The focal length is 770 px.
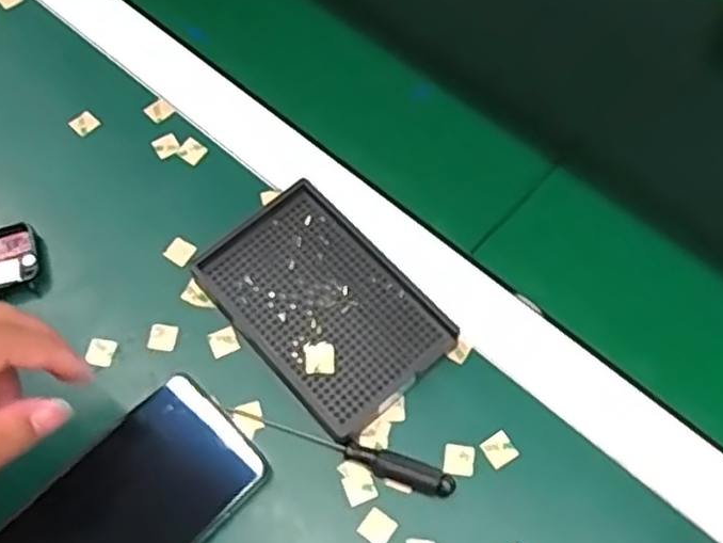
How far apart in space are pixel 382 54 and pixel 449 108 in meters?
0.060

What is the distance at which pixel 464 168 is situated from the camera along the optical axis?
0.505 meters

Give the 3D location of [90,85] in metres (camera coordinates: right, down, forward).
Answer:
(-0.189, -0.129, 0.532)

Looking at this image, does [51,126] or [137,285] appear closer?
[137,285]

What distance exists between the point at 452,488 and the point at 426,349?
0.076 meters

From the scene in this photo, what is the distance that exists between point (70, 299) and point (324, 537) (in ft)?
0.689

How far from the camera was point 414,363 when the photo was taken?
43.2 centimetres

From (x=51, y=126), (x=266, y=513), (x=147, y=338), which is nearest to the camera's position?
(x=266, y=513)

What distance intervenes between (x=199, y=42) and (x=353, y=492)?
0.323m

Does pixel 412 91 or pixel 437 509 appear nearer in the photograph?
pixel 437 509

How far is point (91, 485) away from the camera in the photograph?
410 millimetres

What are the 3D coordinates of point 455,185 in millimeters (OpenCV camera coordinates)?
(61, -56, 501)

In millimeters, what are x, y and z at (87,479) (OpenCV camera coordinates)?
(-145, 110, 410)

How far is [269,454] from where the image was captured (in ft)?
1.393

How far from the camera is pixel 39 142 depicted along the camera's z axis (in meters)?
0.516

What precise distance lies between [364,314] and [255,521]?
127 mm

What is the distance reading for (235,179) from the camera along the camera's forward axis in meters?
0.500

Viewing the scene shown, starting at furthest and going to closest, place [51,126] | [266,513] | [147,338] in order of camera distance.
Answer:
[51,126]
[147,338]
[266,513]

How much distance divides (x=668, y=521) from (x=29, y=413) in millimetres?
319

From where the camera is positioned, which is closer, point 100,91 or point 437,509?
point 437,509

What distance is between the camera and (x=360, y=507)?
0.413m

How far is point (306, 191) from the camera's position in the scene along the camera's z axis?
0.473 metres

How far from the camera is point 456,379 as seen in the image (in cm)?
44.2
